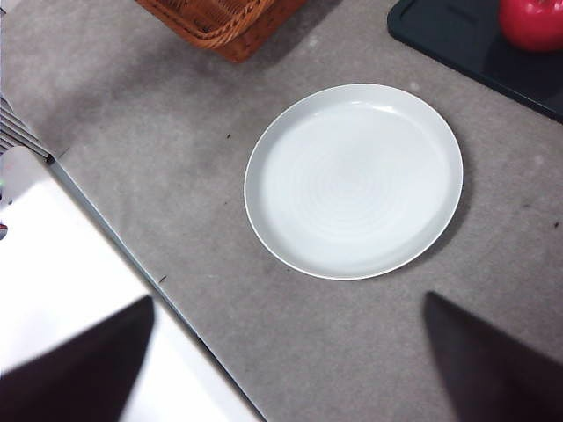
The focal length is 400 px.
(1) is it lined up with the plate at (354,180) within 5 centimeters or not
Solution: No.
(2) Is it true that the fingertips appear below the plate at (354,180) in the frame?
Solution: Yes.
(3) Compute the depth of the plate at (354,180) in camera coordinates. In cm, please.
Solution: Depth: 35.1 centimeters.
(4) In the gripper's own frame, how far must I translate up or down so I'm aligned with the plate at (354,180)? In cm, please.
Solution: Move 3.1 centimeters down.
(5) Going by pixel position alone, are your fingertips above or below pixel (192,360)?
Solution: In the picture, the fingertips are above pixel (192,360).
